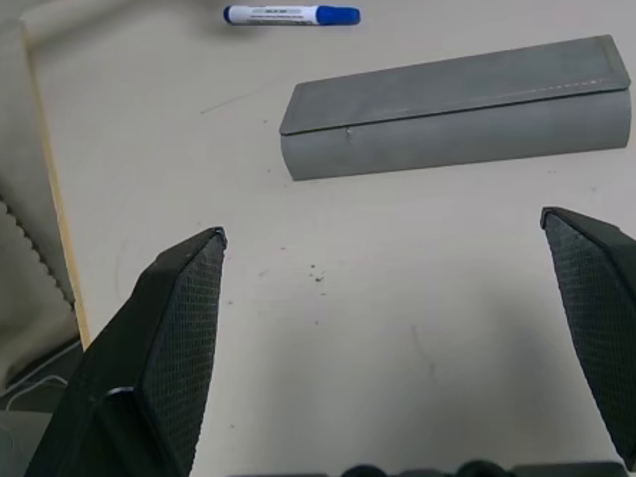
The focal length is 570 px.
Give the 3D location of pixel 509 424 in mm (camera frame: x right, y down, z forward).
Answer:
(57, 55, 167)

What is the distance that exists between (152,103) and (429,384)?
267 mm

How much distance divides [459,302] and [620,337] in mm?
109

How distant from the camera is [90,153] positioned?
0.339 meters

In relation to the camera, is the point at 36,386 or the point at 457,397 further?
the point at 36,386

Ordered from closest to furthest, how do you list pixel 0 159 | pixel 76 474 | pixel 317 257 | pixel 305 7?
pixel 76 474 → pixel 317 257 → pixel 305 7 → pixel 0 159

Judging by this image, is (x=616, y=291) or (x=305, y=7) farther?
(x=305, y=7)

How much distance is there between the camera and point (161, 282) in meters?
0.102

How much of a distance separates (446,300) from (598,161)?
0.312 ft

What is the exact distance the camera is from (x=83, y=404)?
81mm

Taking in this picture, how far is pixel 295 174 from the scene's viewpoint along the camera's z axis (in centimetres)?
26.5

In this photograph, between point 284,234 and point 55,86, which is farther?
point 55,86

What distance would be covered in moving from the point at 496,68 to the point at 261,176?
0.399 feet

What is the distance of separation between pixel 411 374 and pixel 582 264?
9.0 cm

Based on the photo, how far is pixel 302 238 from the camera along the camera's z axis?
243 millimetres

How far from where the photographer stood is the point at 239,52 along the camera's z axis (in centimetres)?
38.7

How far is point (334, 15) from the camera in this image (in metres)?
0.371

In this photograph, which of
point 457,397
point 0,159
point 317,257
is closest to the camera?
point 457,397

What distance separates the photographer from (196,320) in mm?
110

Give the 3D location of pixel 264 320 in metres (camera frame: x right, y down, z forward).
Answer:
(-0.020, 0.031, 0.217)

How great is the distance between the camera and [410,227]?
0.763 ft

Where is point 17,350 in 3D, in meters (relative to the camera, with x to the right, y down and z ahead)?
(-0.583, 0.217, 1.128)

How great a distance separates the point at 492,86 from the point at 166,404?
0.636 ft
